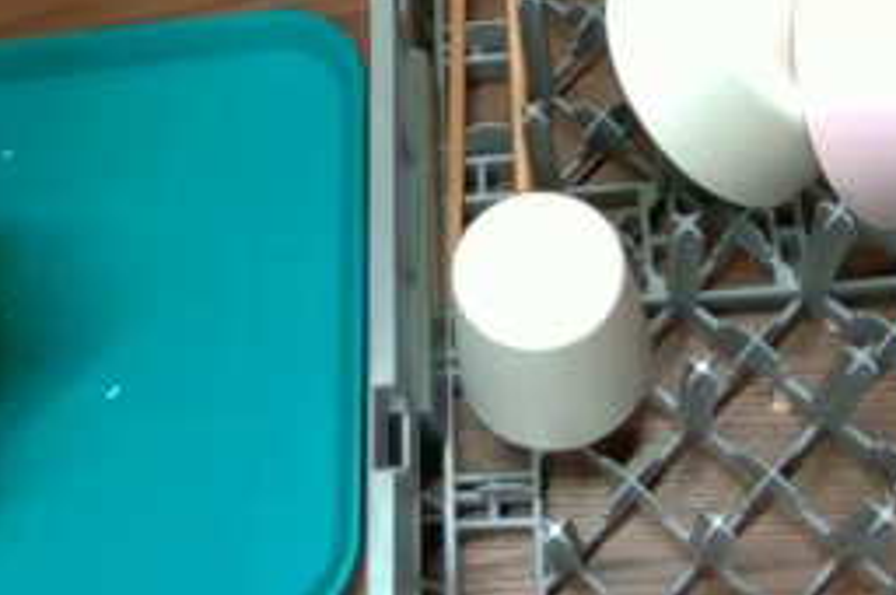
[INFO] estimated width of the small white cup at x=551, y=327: 0.063 meters.
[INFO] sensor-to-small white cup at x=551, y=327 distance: 0.361 meters.
